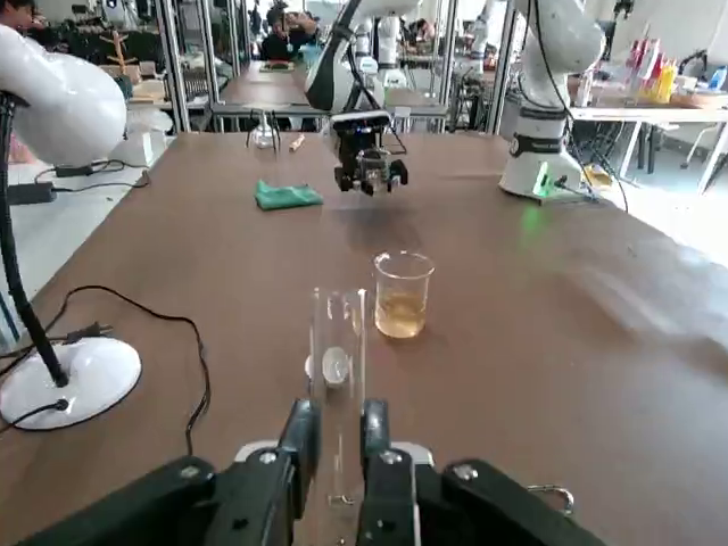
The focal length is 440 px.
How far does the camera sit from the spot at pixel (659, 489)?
0.415 metres
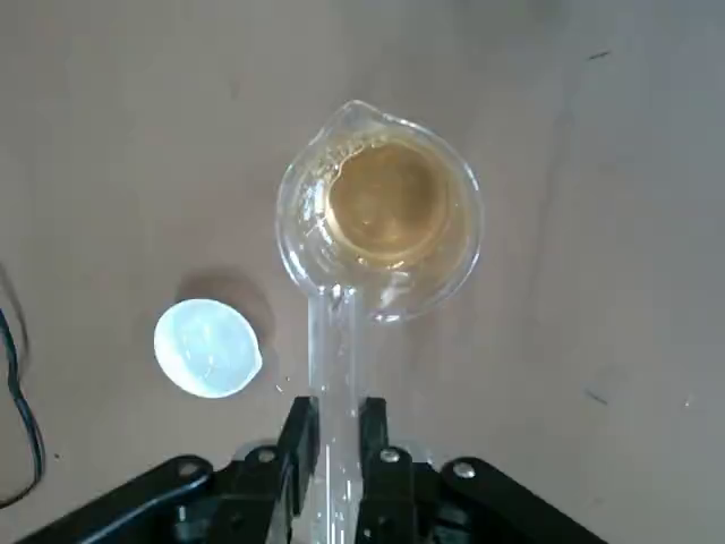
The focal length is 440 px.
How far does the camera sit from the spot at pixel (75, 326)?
0.300 metres
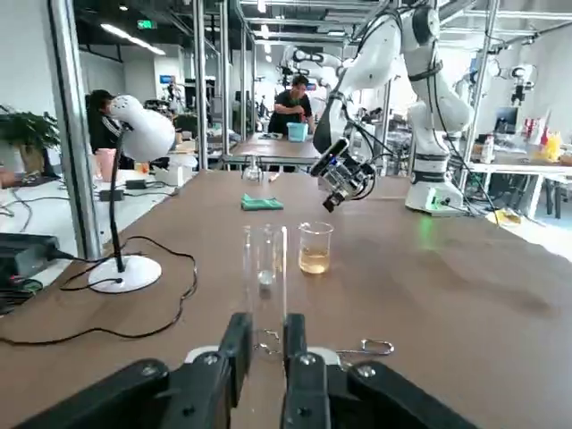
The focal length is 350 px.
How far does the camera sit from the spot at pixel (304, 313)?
0.618 metres
